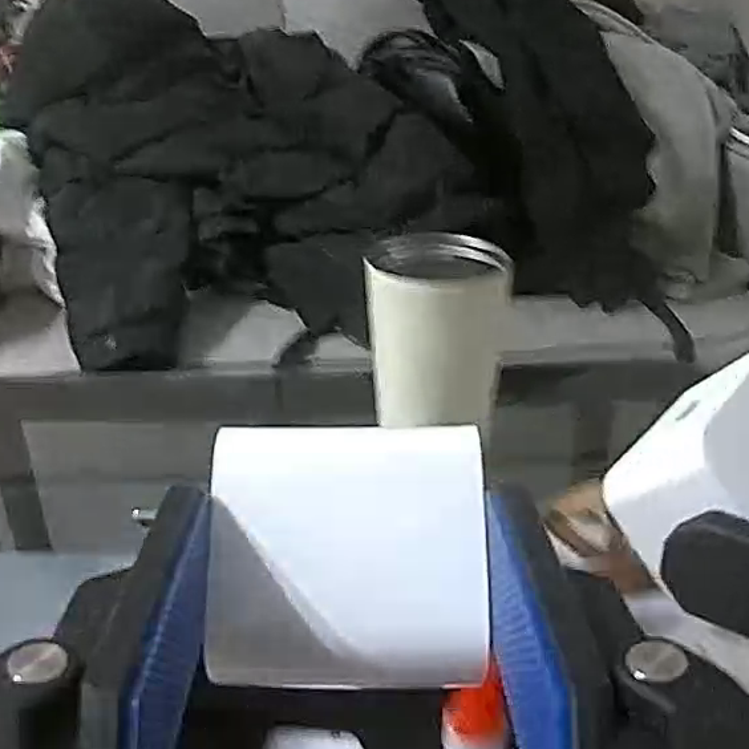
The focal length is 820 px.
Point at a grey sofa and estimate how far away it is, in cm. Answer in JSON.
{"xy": [622, 330], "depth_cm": 89.4}
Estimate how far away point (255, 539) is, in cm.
11.7
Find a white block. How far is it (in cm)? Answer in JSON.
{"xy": [349, 555], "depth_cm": 11.5}
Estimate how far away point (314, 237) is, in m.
0.957
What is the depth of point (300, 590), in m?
0.114
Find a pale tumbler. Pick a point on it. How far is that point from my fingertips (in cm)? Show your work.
Where the fingertips would meet: at (347, 508), depth ≈ 13.1 cm
Pale tumbler: at (438, 330), depth ≈ 45.4 cm
Ahead = object depth − fingertip depth = 45.4 − 13.1 = 32.3 cm
Right of the fingertips ≈ 5.0 cm
Down from the fingertips ≈ -1.6 cm
Straight-line distance = √(ahead² + right² + down²) = √(32.3² + 5.0² + (-1.6)²) = 32.7 cm
